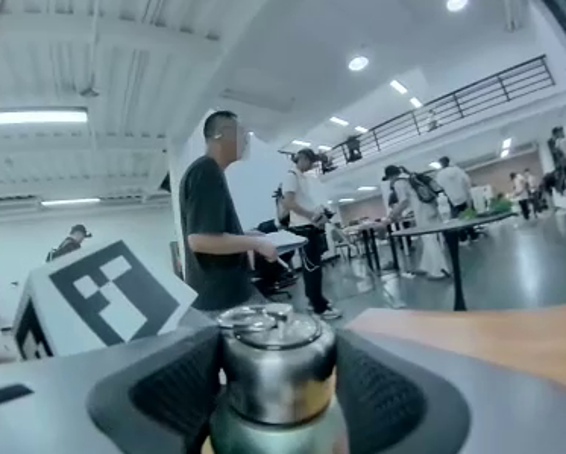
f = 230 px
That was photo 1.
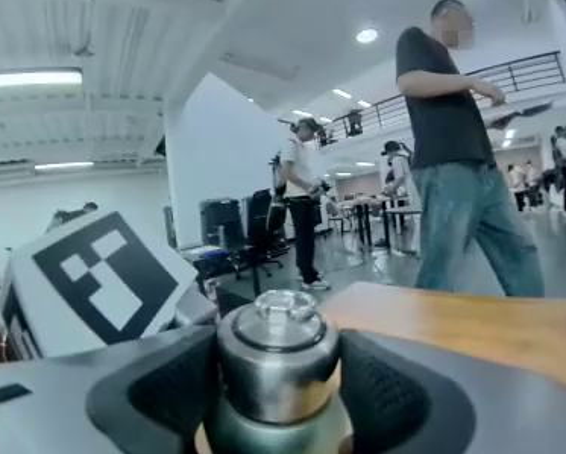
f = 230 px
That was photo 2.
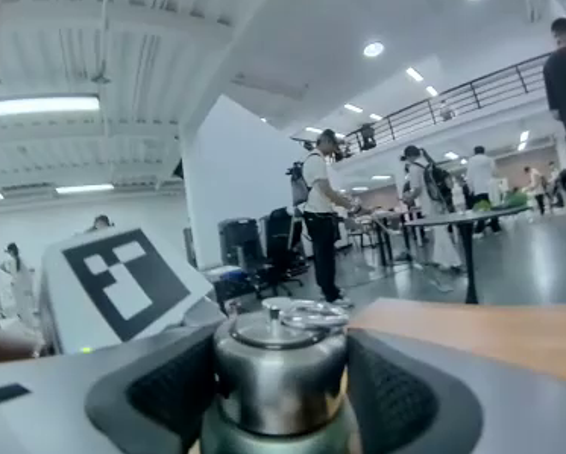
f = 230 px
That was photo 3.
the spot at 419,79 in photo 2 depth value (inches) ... 26
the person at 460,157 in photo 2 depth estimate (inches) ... 26
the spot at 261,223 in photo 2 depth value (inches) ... 101
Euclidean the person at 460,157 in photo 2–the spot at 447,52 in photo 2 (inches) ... 20
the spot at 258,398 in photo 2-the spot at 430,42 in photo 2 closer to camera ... spot at 258,398 in photo 2
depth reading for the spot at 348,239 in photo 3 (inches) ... 194
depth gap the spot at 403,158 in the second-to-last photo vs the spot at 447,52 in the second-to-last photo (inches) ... 71
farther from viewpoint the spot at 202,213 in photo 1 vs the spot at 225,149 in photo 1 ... spot at 225,149 in photo 1
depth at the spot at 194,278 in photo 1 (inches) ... 36
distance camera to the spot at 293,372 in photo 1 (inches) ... 3
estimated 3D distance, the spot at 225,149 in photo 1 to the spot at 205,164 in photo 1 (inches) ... 7
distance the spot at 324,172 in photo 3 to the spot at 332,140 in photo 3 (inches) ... 16
